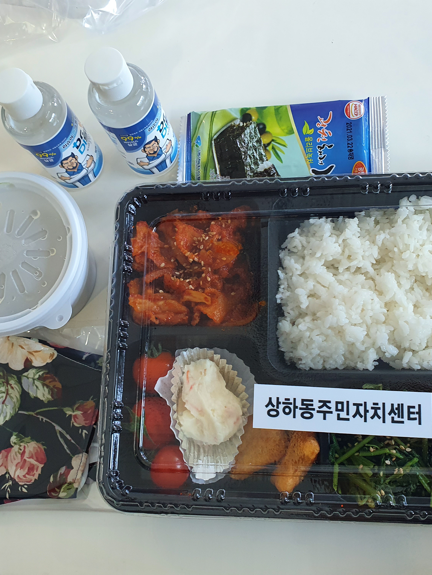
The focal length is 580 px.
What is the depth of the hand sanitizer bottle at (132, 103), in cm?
37.2
